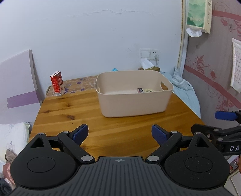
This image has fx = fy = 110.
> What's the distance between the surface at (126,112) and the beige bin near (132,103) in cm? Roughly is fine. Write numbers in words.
Five centimetres.
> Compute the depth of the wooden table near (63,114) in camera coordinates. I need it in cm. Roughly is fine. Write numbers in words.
Forty-five centimetres.
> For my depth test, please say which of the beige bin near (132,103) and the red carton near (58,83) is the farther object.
The red carton.
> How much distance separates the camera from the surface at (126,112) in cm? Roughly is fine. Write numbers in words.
Forty-one centimetres.
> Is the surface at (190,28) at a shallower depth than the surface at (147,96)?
Nope.
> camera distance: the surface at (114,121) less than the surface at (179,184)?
Nope.
